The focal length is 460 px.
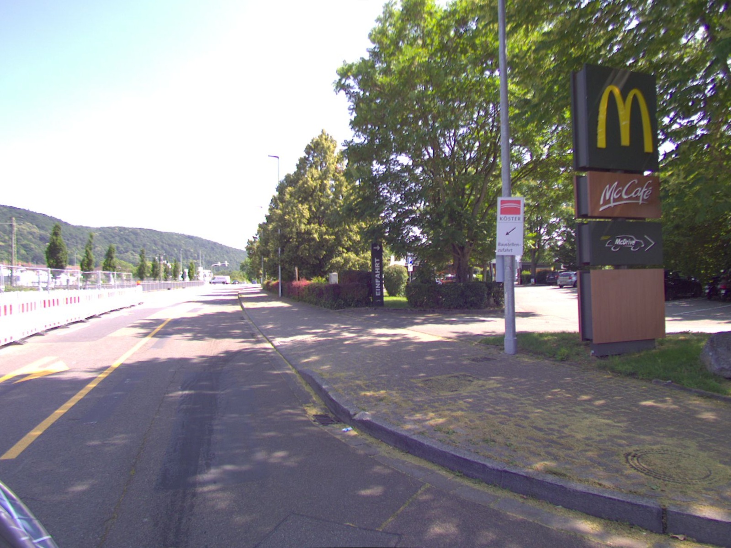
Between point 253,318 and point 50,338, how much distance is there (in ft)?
24.8

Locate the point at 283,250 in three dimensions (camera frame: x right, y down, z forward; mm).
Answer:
(-6057, -1723, 33918)

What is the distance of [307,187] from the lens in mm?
30399

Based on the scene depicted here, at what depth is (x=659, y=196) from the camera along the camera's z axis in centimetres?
720

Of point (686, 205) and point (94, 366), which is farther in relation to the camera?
point (94, 366)

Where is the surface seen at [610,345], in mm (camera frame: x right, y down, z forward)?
(3709, 1045, 6890)

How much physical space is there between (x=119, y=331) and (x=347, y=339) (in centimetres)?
795

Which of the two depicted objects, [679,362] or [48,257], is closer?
[679,362]

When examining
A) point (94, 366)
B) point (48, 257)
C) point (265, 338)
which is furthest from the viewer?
point (48, 257)

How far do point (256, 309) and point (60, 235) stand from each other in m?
23.4

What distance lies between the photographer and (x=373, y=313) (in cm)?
1782

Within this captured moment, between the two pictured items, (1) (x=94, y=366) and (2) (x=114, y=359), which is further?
(2) (x=114, y=359)

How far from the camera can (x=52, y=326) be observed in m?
14.4

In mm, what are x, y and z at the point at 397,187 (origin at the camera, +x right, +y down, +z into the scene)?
(1377, -3596, 19439)

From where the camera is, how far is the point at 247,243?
72.4m

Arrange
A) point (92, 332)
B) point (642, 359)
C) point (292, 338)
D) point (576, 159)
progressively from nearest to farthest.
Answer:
point (642, 359) < point (576, 159) < point (292, 338) < point (92, 332)

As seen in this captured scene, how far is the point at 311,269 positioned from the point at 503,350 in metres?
23.8

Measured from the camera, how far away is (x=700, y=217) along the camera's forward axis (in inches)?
245

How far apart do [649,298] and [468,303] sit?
10.7m

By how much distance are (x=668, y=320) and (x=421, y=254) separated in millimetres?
13312

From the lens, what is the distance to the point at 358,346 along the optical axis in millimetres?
9733

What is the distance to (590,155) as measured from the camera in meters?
6.90

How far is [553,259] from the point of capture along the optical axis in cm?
5586
